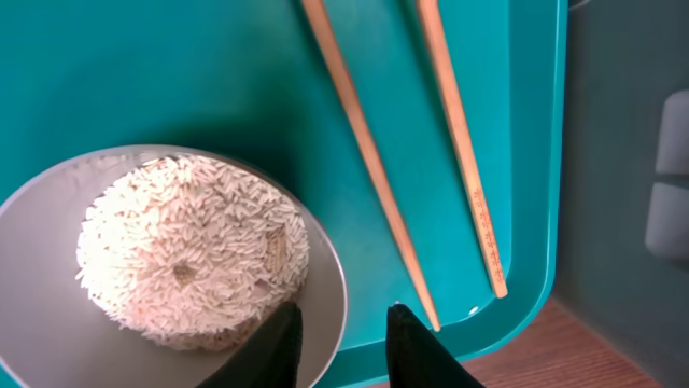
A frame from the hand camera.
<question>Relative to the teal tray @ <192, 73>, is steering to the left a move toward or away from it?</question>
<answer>Toward</answer>
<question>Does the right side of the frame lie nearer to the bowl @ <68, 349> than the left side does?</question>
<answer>No</answer>
